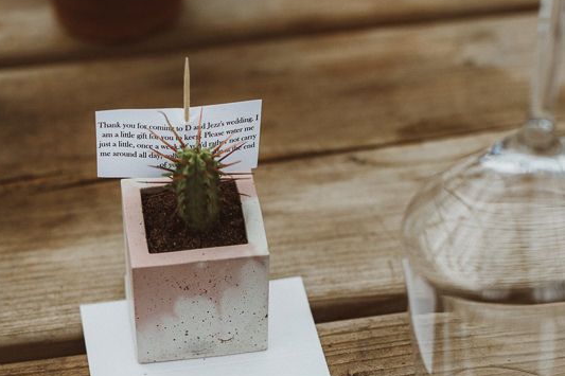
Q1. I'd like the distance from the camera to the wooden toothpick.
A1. 0.616 meters

